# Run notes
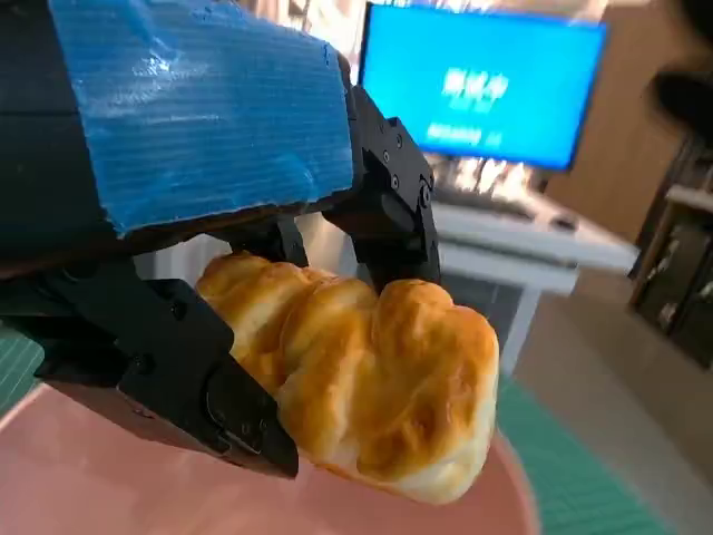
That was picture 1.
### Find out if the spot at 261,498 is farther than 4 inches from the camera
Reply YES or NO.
YES

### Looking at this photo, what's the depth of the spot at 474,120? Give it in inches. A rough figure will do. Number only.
43

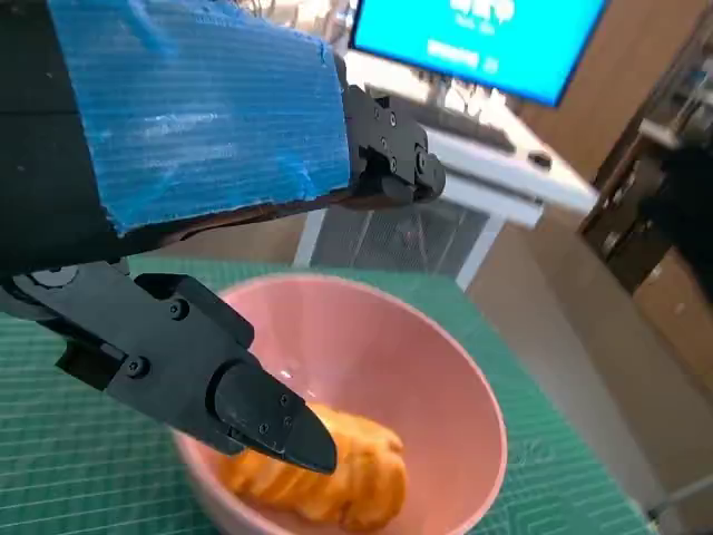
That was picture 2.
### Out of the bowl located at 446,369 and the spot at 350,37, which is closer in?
bowl located at 446,369

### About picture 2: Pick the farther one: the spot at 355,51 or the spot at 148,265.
spot at 355,51

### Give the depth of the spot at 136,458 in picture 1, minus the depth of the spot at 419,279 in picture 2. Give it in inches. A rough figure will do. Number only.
-14

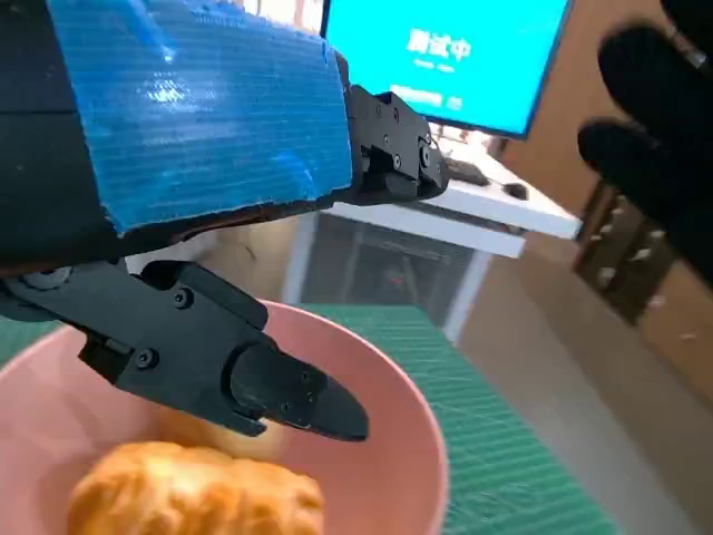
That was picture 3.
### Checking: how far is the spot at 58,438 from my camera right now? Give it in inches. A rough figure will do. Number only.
8

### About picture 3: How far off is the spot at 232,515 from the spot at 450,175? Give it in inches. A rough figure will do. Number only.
41

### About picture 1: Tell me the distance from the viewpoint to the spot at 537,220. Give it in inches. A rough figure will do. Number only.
43

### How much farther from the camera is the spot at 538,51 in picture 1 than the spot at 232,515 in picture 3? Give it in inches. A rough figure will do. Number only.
34

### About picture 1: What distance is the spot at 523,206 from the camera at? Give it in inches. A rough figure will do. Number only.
45

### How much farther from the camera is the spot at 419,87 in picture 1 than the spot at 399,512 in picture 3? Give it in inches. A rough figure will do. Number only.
35

